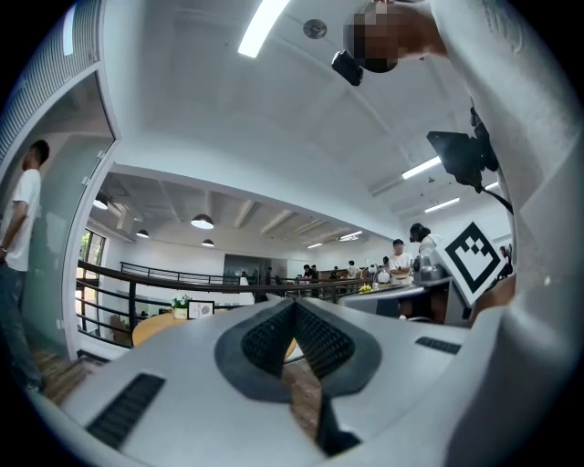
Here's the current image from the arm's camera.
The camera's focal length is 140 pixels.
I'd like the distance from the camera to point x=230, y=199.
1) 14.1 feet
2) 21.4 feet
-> 1
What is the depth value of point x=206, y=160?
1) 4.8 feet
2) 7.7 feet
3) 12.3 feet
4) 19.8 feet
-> 1
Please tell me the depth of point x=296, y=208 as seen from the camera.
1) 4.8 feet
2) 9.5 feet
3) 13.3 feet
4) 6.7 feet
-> 4
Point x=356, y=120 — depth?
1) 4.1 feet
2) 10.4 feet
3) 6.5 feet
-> 3
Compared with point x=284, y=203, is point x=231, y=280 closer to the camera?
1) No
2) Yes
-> 1
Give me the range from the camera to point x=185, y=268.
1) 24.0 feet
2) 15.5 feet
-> 2
